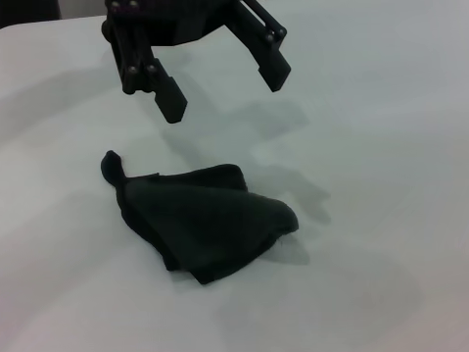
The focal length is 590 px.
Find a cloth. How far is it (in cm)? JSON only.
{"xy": [209, 226], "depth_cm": 38.2}
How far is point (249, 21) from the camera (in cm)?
37.1
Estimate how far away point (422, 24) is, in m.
0.659
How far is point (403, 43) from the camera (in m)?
0.625
